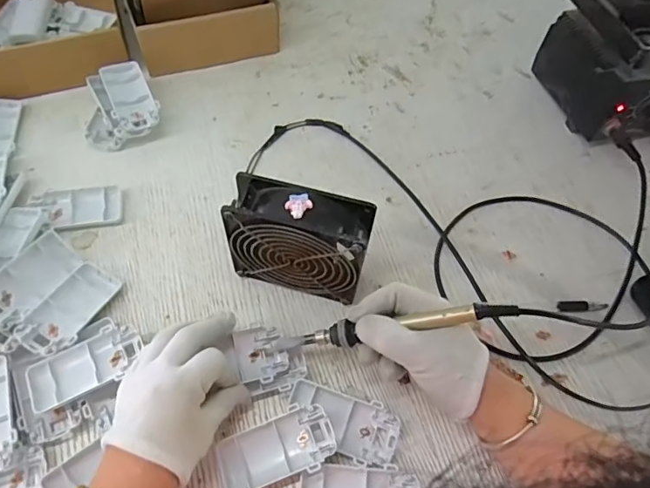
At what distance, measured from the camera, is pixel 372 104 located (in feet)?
1.991

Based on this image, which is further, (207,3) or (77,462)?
(207,3)

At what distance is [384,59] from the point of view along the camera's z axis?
0.648 m

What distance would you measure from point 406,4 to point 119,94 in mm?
414

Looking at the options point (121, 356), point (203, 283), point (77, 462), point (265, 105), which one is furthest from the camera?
point (265, 105)

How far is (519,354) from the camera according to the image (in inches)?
18.07

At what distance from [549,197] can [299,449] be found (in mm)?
381

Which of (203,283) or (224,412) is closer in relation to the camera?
(224,412)

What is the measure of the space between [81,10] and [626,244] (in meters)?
0.714

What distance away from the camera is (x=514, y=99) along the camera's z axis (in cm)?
61.6

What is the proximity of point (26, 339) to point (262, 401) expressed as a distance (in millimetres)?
211

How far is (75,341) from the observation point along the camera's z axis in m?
0.429

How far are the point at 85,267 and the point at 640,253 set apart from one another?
21.56 inches

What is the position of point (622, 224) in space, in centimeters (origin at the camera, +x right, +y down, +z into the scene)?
(30.5, -2.0, 52.0)

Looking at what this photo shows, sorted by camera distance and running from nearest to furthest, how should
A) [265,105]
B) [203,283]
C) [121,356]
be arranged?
[121,356] < [203,283] < [265,105]

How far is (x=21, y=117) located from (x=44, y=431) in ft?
1.201

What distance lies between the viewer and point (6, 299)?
1.433 ft

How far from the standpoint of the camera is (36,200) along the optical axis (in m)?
0.509

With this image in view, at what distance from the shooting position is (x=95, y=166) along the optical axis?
21.55 inches

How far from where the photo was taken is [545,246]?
52.4 cm

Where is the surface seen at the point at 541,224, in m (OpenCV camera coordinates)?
(0.230, -0.021, 0.537)

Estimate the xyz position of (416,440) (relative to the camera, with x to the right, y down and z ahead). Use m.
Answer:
(0.078, 0.168, 0.424)
